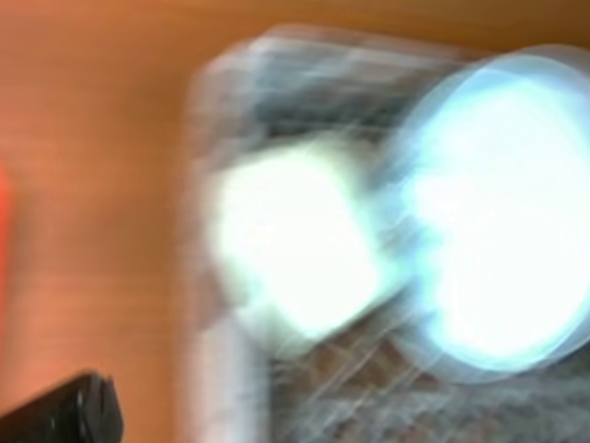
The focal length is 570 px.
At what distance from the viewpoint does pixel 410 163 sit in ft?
1.310

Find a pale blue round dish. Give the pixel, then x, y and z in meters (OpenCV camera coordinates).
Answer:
(517, 205), at (0.133, -0.009, 0.325)

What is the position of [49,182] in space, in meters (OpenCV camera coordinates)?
(-0.160, -0.026, 0.404)

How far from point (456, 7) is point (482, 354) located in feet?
1.047

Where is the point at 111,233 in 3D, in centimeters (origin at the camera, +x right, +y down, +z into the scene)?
(-12.0, 0.8, 40.2)

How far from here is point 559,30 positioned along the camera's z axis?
1.705ft

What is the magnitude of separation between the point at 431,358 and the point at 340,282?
0.145m

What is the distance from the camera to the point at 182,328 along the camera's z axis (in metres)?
0.392

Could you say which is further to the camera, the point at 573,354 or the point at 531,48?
the point at 531,48

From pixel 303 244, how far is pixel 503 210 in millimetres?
134

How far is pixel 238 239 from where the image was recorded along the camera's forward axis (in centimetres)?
28.8

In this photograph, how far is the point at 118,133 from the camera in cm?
42.4

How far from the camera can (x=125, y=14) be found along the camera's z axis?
0.453 meters

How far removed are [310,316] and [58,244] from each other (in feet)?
0.625

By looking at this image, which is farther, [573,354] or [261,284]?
[573,354]

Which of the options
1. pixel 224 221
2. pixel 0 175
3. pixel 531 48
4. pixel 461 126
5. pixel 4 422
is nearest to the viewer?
pixel 4 422

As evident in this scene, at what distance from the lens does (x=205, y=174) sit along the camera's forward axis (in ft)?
1.398

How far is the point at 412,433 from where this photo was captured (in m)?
0.384
